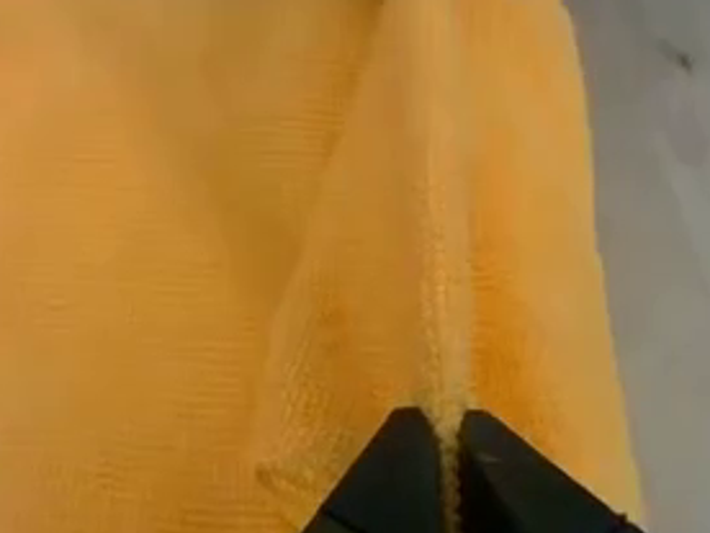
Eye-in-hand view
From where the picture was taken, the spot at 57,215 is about 16.1 cm away.
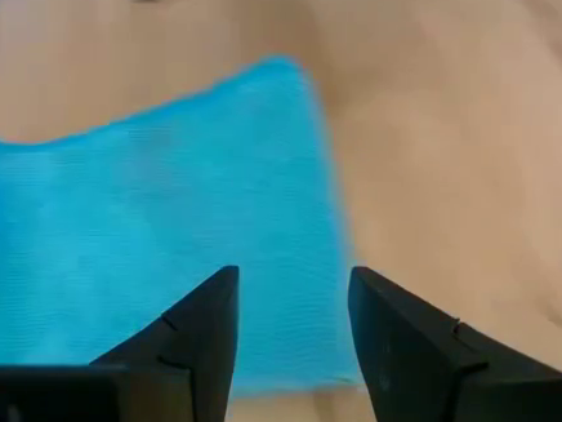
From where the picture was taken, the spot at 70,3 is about 30.8 cm away.
